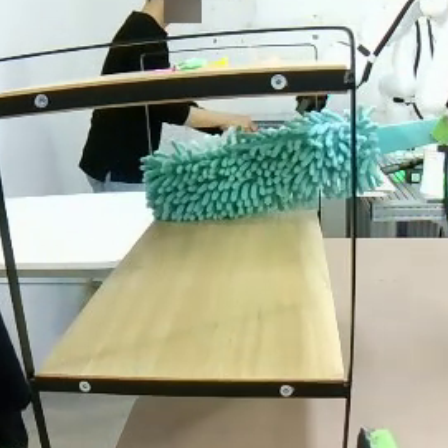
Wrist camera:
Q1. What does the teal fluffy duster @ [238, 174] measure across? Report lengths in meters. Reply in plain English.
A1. Edge to edge, the teal fluffy duster @ [238, 174] spans 0.091m.

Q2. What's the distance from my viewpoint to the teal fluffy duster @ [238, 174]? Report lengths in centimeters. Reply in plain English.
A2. In this image, the depth of the teal fluffy duster @ [238, 174] is roughly 66.1cm.

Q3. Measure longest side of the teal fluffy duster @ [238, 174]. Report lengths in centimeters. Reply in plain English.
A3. In the real world, the longest dimension of the teal fluffy duster @ [238, 174] is about 26.7cm.

